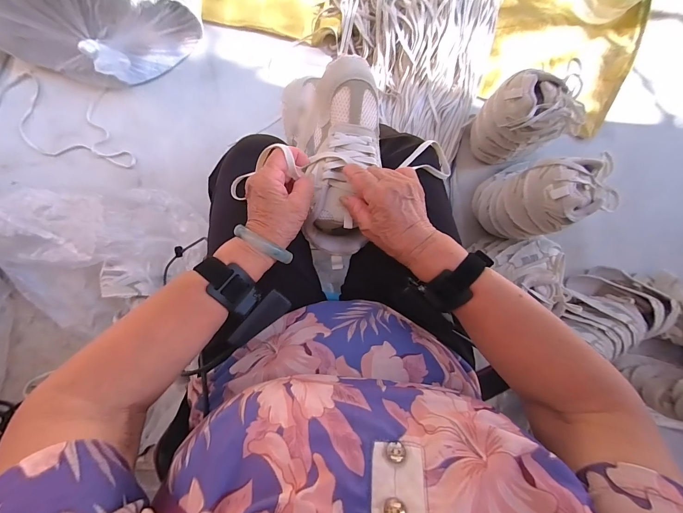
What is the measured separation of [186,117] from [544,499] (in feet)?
2.92

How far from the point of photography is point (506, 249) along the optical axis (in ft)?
2.28

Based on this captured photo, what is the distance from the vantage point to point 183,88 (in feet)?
2.42

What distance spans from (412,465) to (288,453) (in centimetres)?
7.8

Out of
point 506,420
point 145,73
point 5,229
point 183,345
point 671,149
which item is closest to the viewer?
point 506,420

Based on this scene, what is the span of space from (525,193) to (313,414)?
0.56m

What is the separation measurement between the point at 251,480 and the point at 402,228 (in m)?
0.24

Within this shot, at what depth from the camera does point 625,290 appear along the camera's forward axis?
2.715 ft

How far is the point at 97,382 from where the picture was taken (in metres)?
0.22

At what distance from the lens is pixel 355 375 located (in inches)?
11.10

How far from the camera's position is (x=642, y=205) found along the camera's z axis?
36.76 inches

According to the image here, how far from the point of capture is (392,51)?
729 mm

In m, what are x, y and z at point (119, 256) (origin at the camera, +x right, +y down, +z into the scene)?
(-0.449, 0.000, 0.622)

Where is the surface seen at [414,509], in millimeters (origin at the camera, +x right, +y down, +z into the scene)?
(42, 144, 175)

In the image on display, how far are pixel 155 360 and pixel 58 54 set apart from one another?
0.79 m

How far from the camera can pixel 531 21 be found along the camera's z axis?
0.83 metres

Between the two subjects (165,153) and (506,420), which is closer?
(506,420)

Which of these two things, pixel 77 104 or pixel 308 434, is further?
pixel 77 104

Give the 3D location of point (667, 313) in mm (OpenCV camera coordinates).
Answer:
(862, 151, 815)

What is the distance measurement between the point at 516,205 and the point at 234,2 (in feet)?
2.58

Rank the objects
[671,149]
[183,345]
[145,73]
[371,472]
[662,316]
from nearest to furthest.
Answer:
[371,472] → [183,345] → [145,73] → [662,316] → [671,149]

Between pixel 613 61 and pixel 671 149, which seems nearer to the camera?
pixel 613 61

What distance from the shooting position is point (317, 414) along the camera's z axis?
21.1cm
